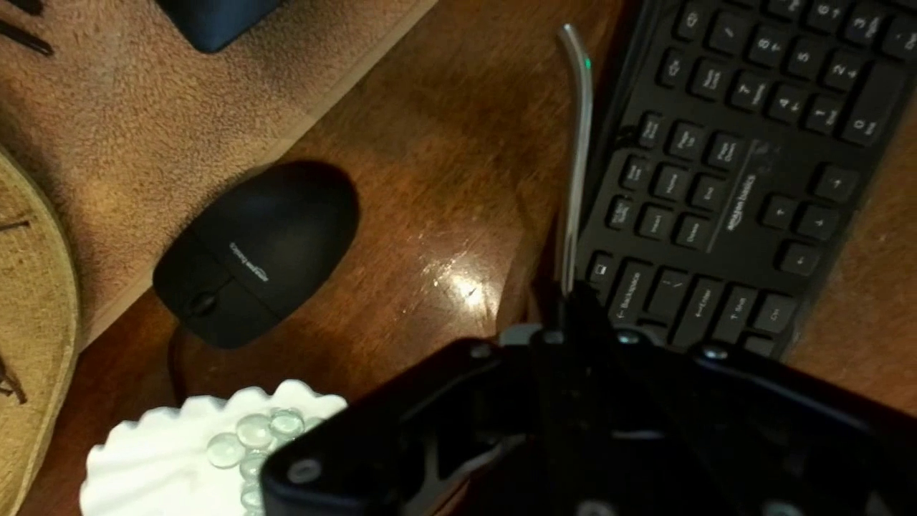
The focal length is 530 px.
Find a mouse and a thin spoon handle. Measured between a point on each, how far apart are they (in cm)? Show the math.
Mouse: at (261, 251), depth ~ 23.9 cm
Thin spoon handle: at (580, 136), depth ~ 16.1 cm
Gap across the image ~ 13.2 cm
Depth gap = 23.9 - 16.1 = 7.8 cm
Straight-line distance = sqrt(gap across the image**2 + depth gap**2) = sqrt(13.2**2 + 7.8**2) = 15.3 cm
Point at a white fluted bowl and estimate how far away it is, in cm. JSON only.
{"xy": [142, 459], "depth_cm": 26.2}
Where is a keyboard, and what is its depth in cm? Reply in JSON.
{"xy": [759, 179], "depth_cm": 24.3}
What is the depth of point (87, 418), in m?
0.29
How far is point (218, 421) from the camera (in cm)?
25.7
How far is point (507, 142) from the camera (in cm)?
24.8
